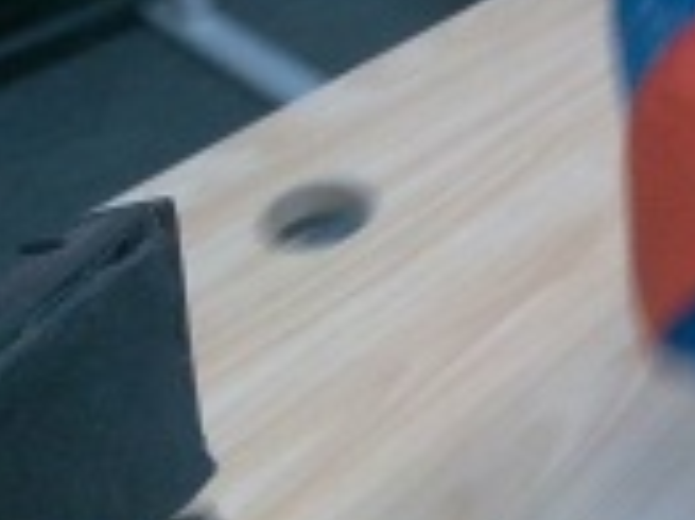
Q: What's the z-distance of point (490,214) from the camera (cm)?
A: I'd say 51 cm.
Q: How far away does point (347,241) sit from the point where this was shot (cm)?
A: That's 51 cm.
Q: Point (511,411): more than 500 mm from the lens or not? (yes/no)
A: no
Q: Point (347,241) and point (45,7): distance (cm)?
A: I'd say 177 cm.
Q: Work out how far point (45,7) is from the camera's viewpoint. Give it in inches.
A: The camera is 85 in from point (45,7).
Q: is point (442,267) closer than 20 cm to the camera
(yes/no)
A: no
